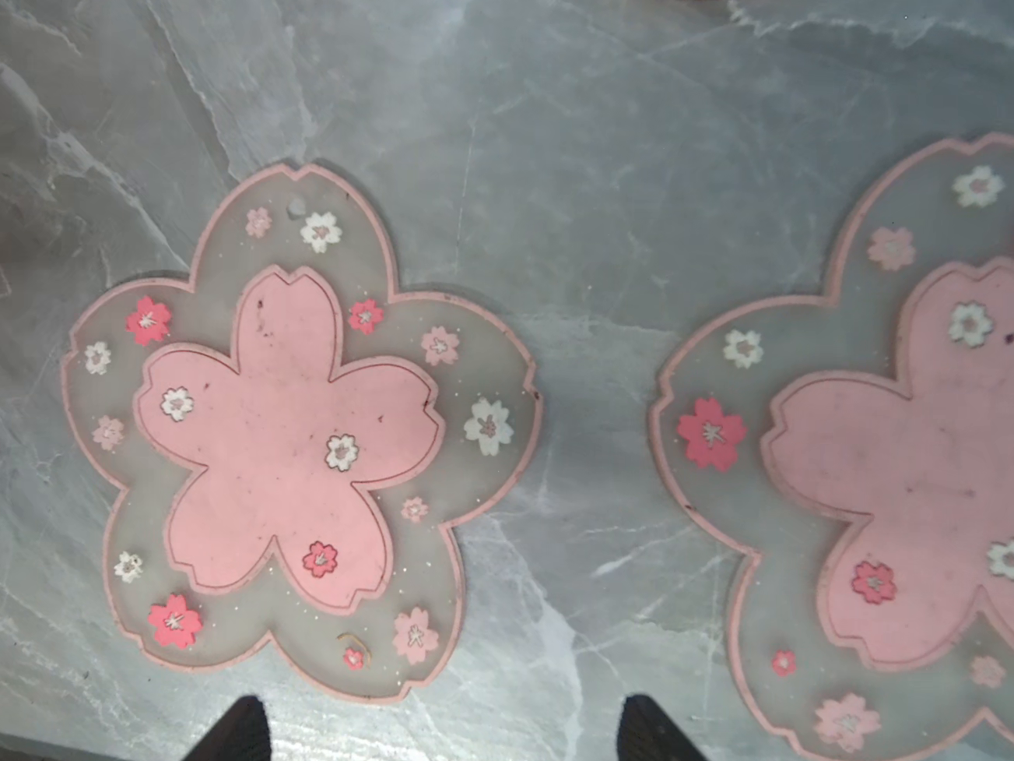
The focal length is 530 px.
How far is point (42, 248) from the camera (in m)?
0.177
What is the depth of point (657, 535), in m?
0.148
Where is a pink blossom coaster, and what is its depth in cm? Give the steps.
Location: (301, 413)
Edge pixels: (108, 292), (462, 613)
Apparent size = sqrt((462 - 108)^2 + (613 - 292)^2) = 478 px
Real size: about 15.0 cm
Depth = focal length * real size / apparent size = 530 * 15.0 / 478 = 16.6 cm
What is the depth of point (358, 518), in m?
0.161
